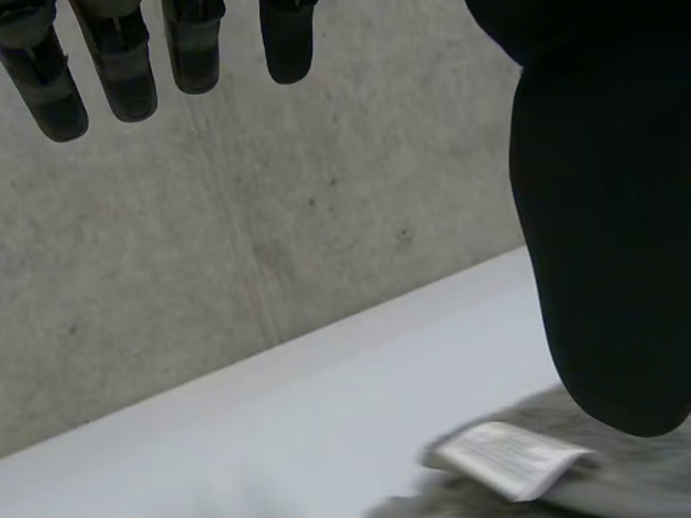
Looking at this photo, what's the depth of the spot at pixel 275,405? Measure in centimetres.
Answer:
49.4 cm
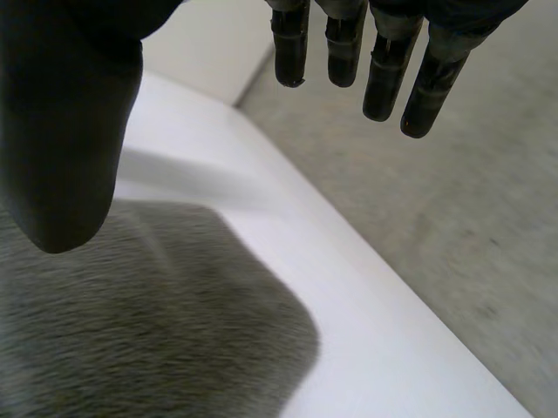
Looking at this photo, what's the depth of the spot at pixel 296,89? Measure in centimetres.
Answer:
87.2 cm
